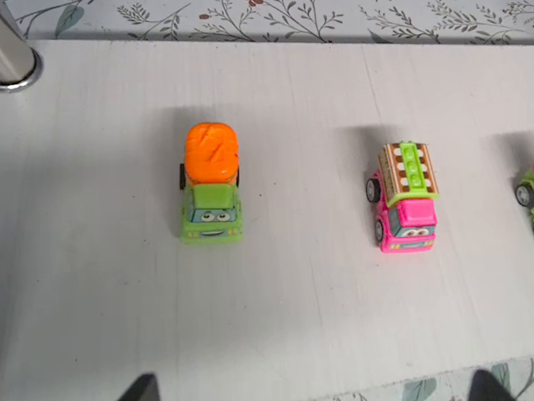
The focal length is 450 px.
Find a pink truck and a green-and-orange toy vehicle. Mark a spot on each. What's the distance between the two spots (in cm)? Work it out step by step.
Pink truck: pixel (404, 183), depth ≈ 23.1 cm
Green-and-orange toy vehicle: pixel (208, 171), depth ≈ 21.0 cm
Difference across the image ≈ 9.6 cm
Depth difference = 23.1 - 21.0 = 2.1 cm
Distance = sqrt(difference across the image^2 + depth difference^2) = sqrt(9.6^2 + 2.1^2) = 9.8 cm
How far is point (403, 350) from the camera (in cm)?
22.3
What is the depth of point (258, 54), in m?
0.292
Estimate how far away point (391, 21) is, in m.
0.428
